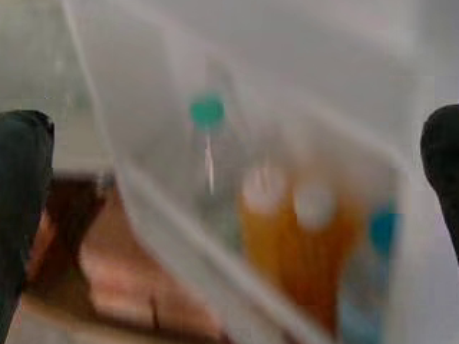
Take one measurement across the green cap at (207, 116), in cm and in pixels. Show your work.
Actual size ≈ 3.4 cm
Edge pixels: (207, 93), (207, 131)
Size in pixels = 131 - 93 = 38 px
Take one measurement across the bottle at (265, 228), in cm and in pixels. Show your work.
Actual size ≈ 10.1 cm
Edge pixels: (265, 164), (265, 277)
Size in pixels = 277 - 164 = 113 px
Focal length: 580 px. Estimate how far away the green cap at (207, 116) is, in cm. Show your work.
Distance = focal length · actual size / size in pixels = 580 · 3.4 / 38 = 51.9 cm
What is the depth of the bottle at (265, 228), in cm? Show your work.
Distance = focal length · actual size / size in pixels = 580 · 10.1 / 113 = 51.8 cm
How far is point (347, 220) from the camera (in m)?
0.45
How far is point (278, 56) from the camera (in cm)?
36.3
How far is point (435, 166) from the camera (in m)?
0.10
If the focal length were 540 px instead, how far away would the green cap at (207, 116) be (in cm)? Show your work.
Distance = focal length · actual size / size in pixels = 540 · 3.4 / 38 = 48.3 cm
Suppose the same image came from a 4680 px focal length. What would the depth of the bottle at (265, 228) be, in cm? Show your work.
Distance = focal length · actual size / size in pixels = 4680 · 10.1 / 113 = 418.3 cm
